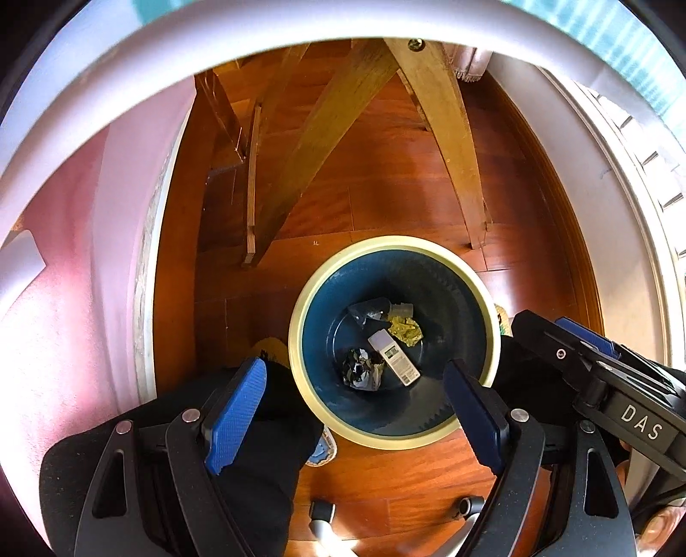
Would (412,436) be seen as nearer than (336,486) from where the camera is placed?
Yes

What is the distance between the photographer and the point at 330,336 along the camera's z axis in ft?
1.57

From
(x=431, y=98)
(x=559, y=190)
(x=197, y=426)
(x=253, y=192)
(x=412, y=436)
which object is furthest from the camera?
(x=559, y=190)

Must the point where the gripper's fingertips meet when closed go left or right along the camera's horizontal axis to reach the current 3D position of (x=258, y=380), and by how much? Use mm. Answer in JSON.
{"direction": "left", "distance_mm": 40}

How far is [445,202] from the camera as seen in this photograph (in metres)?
0.58

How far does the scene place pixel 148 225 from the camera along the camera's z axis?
231mm

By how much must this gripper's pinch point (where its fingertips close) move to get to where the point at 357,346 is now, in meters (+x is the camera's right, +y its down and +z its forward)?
(0.009, 0.067, 0.346)

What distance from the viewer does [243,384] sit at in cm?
8.9

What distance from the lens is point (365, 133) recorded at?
61.9 centimetres

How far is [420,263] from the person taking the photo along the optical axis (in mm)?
327

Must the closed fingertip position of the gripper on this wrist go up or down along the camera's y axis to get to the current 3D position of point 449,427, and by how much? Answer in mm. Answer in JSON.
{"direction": "down", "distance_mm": 111}

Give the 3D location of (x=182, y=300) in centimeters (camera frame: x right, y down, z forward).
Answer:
(-24.4, 1.4, 31.6)

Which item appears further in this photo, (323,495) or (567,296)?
(567,296)

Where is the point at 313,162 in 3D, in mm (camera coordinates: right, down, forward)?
(-41, -133, 246)

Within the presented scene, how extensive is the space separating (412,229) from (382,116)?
387mm

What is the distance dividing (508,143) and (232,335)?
960 millimetres

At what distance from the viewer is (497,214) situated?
1.895ft

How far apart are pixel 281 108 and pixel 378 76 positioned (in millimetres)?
668

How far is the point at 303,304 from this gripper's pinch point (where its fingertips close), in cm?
14.5

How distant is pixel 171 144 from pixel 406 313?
48.5 centimetres

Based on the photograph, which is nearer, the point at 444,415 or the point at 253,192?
the point at 444,415

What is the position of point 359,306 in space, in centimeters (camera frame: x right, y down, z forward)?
(1.2, 2.8, 47.2)

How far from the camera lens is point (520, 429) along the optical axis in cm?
6.2

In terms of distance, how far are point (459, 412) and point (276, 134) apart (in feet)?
2.47

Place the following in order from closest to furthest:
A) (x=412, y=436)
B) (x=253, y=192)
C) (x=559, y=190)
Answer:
(x=412, y=436)
(x=253, y=192)
(x=559, y=190)

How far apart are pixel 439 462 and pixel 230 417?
20.88 inches

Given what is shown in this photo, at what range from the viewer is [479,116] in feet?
2.17
